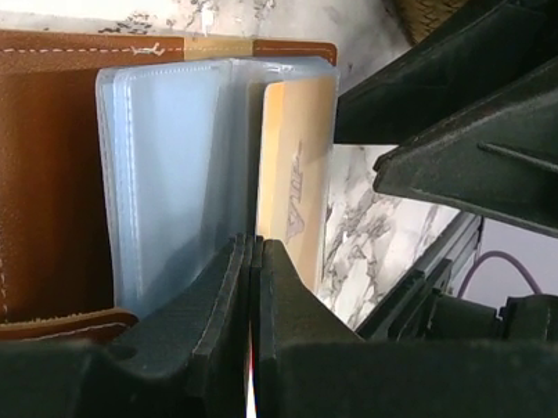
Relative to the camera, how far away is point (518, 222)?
0.627 feet

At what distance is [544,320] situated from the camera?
44.3cm

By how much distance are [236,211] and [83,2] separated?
66 mm

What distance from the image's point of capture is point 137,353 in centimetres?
7.3

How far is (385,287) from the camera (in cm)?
39.2

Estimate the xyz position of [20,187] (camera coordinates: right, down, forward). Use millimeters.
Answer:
(-47, -4, 99)

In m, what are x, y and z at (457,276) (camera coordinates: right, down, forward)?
(0.219, 0.082, 0.669)

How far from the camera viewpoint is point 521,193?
0.193 meters

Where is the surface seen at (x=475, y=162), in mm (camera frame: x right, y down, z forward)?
(64, -15, 176)

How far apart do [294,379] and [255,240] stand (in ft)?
0.358

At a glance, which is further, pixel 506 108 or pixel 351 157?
pixel 351 157

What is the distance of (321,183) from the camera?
0.633 feet

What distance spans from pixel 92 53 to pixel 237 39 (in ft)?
0.207

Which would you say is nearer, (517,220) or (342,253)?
(517,220)

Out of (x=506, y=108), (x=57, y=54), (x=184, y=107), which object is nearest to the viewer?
(x=57, y=54)

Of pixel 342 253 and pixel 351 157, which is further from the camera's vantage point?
pixel 342 253

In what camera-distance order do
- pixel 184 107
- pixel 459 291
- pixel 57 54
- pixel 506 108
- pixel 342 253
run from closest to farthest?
1. pixel 57 54
2. pixel 184 107
3. pixel 506 108
4. pixel 342 253
5. pixel 459 291

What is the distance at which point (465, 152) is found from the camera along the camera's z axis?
0.565 ft

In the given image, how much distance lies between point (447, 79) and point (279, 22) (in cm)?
7.0

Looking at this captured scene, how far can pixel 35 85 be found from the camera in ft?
0.321

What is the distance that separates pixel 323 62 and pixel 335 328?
121mm

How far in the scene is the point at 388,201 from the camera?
349mm

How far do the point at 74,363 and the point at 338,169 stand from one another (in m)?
0.232
